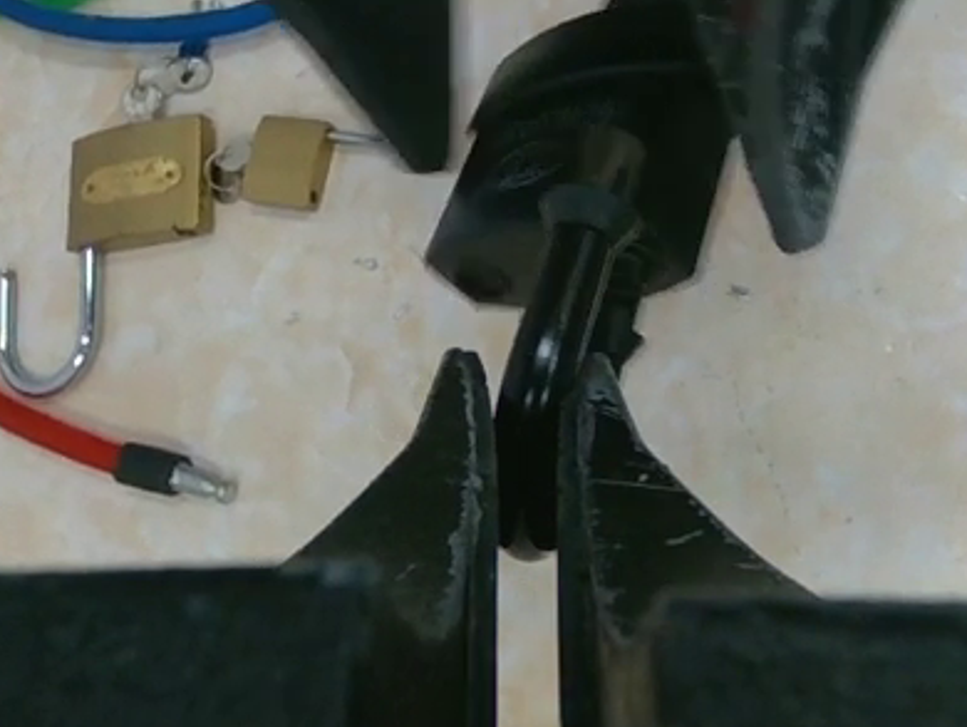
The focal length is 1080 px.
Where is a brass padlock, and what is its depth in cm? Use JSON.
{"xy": [142, 192], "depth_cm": 44.4}
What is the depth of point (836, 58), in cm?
14.9
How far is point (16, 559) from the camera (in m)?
0.441
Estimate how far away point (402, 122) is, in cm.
21.1
